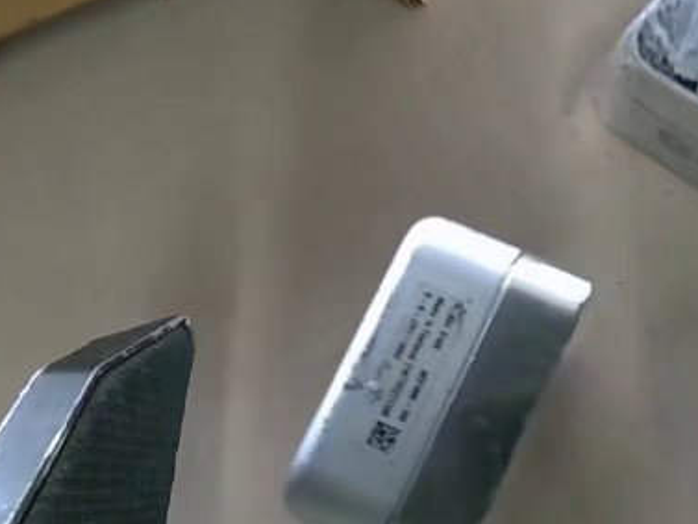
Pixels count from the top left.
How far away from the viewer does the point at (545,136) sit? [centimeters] Around 13 cm
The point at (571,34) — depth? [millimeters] Around 138 mm
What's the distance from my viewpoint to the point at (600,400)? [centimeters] Around 12 cm
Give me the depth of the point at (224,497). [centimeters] Around 13 cm
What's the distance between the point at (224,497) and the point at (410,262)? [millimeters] Around 60 mm
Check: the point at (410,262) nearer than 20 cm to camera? Yes
